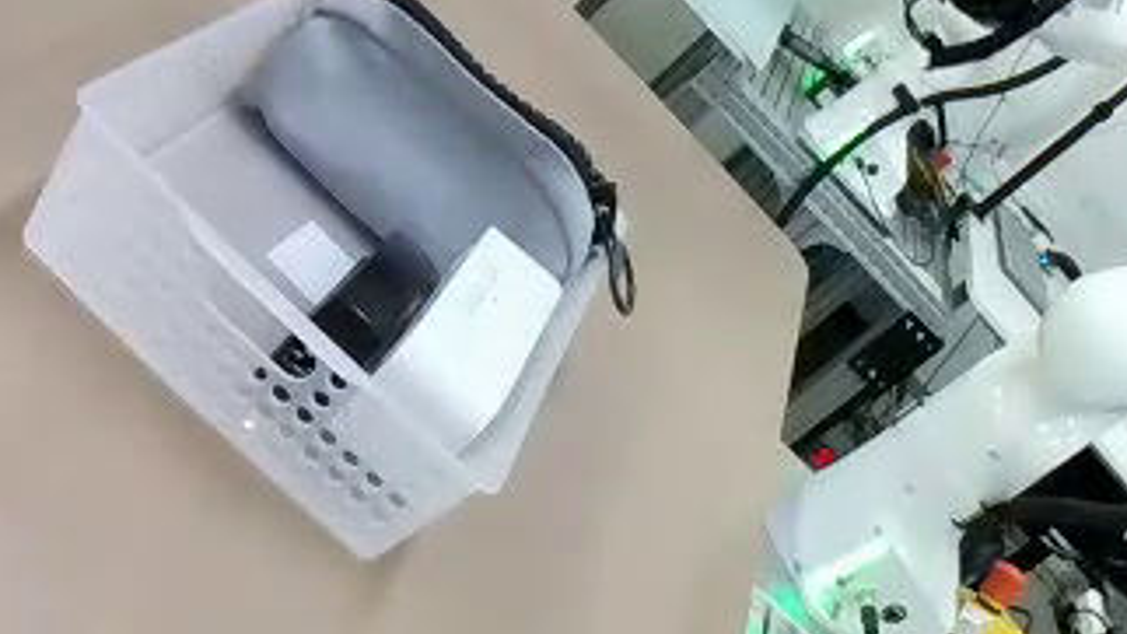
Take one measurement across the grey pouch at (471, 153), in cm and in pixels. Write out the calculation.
Real span ≈ 9.0 cm
Opposite edges: (400, 234), (518, 100)
Apparent span = √((518 − 400)² + (234 − 100)²) = 179 px
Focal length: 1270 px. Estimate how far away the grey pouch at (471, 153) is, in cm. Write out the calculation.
Distance = focal length × real span ÷ apparent span = 1270 × 9.0 ÷ 179 = 63.9 cm
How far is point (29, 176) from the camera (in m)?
0.457
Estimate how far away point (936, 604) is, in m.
1.085
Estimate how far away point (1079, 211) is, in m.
3.500
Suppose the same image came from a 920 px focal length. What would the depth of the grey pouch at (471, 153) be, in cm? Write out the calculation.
Distance = focal length × real span ÷ apparent span = 920 × 9.0 ÷ 179 = 46.3 cm
